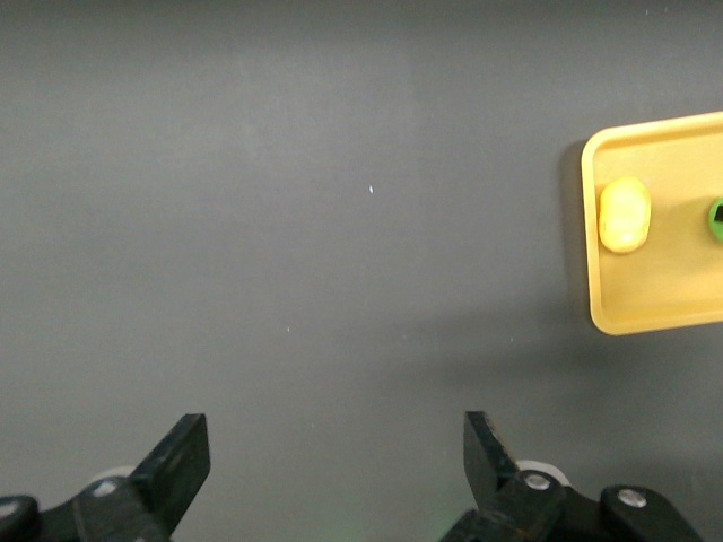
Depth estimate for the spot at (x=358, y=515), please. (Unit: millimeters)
647 mm.
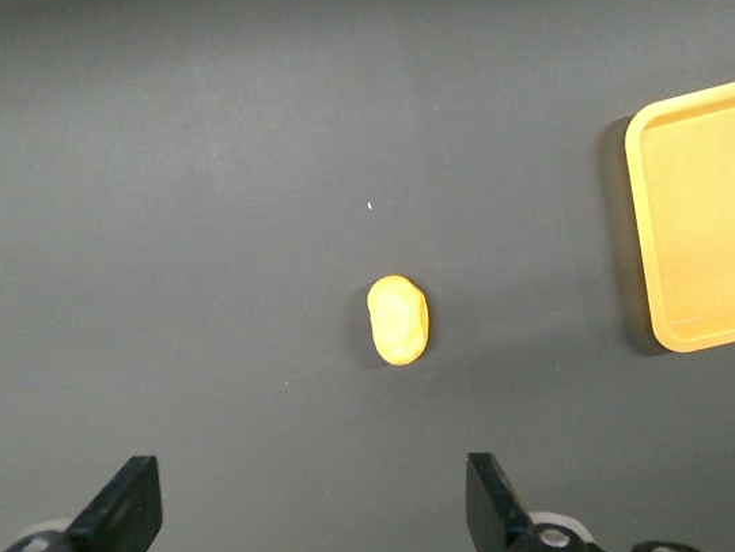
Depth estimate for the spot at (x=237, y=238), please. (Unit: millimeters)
571 mm.
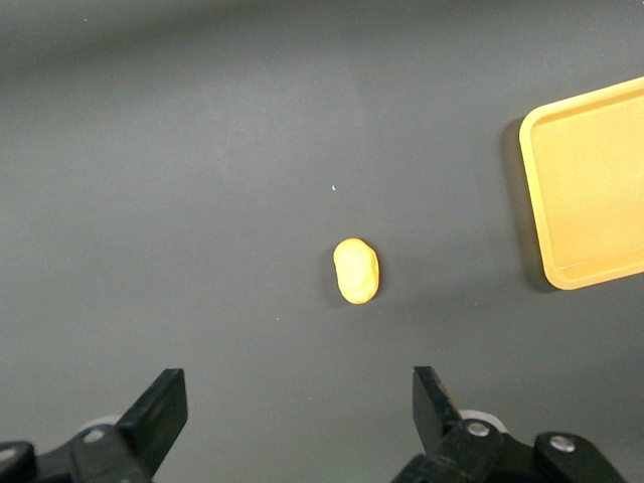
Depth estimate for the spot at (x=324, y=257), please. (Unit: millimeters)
593 mm.
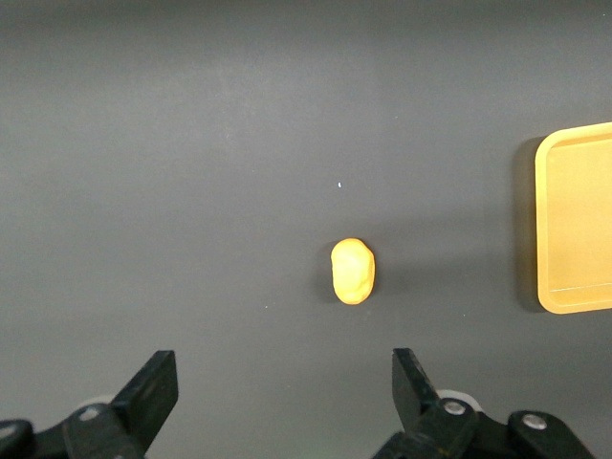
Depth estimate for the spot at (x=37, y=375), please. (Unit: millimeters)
624 mm.
